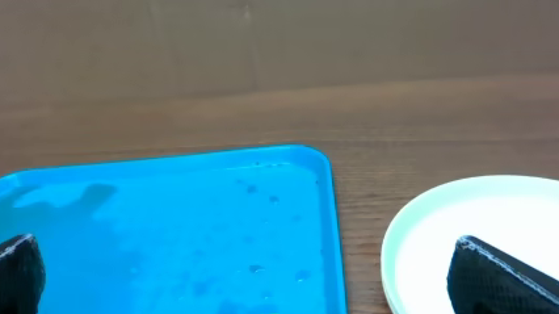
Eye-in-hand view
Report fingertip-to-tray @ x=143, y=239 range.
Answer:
Around 12.7 inches to the tray @ x=143, y=239.
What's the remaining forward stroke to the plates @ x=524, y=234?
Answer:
Something like 6.7 inches.
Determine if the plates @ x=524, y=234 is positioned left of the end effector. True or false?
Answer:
false
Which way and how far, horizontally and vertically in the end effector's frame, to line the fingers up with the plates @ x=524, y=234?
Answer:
It's 7.9 inches to the right and 5.5 inches down.
